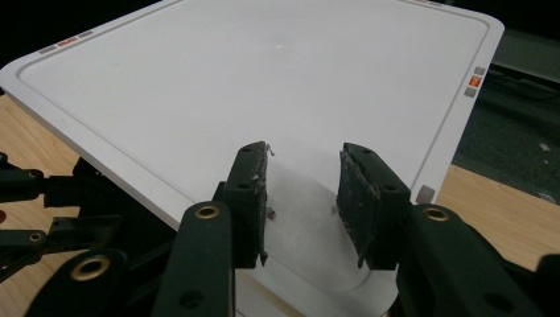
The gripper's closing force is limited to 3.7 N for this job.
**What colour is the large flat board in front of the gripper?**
The board is white.

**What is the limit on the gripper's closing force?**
The closing force is limited to 3.7 N.

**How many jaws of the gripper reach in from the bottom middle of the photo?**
Two jaws

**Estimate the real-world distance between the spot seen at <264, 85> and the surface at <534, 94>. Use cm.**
192.2 centimeters

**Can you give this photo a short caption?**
An open robot gripper hovers over an empty board with raised edges on a wooden surface.

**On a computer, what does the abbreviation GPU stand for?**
Graphics processing unit

